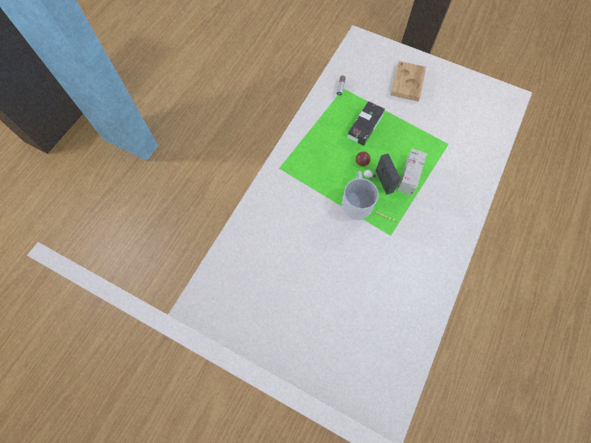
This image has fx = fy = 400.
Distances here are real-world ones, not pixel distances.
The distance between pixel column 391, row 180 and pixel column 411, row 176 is 6.7 cm.
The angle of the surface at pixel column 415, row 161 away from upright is 90°.
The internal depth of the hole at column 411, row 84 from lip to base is 1.1 cm.
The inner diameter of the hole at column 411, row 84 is 4.4 cm.
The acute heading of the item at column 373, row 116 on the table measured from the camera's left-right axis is 59°.
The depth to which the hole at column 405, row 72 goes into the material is 0.8 cm.
